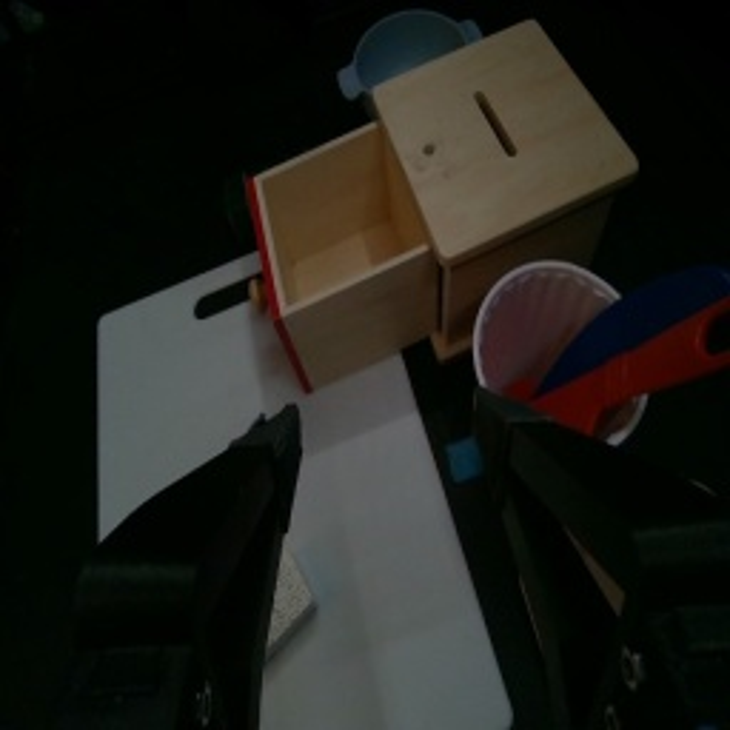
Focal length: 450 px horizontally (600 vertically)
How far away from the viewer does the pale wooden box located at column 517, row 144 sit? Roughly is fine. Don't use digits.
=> thirty-two centimetres
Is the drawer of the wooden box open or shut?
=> The drawer is pulled open.
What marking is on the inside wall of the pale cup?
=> Vertical ridges
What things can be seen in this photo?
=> There is a wooden box, a white board, a pale cup holding red and blue items, a bluish bowl, a partly hidden pale block and a dark gripper.
